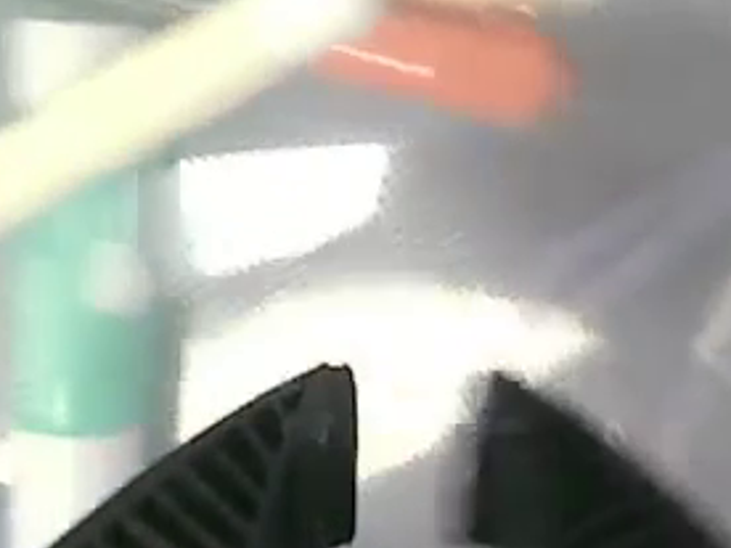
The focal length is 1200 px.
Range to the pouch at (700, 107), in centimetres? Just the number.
19.3
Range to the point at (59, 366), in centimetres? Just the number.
20.2
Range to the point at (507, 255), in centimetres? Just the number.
19.9
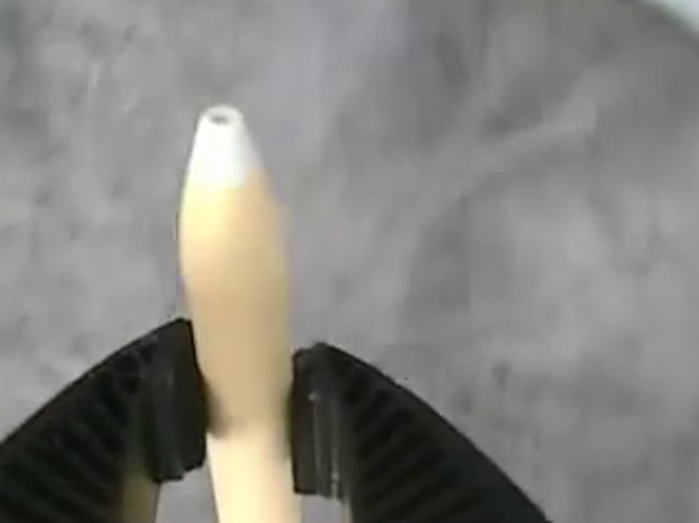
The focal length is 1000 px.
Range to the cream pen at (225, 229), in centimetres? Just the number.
11.2
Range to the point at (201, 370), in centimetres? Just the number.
12.7
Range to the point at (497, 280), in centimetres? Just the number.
18.0
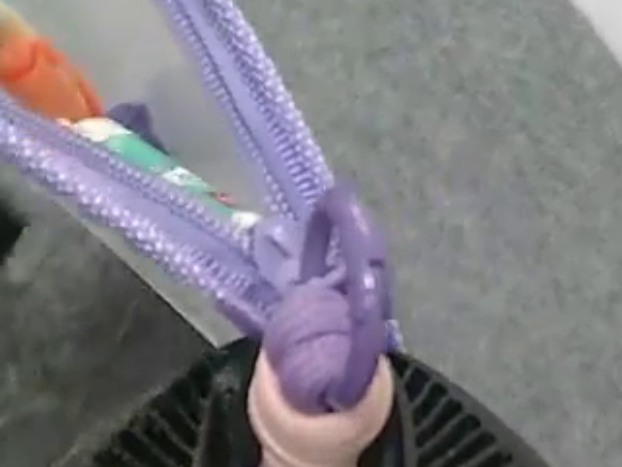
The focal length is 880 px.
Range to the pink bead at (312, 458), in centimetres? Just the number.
11.7
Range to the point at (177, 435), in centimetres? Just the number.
11.0
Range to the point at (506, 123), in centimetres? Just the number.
44.4
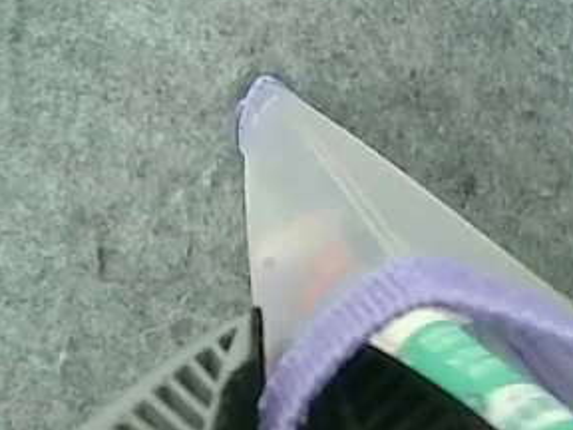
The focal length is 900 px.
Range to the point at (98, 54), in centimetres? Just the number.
24.9
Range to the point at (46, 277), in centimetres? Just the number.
25.7
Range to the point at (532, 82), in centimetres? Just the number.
27.7
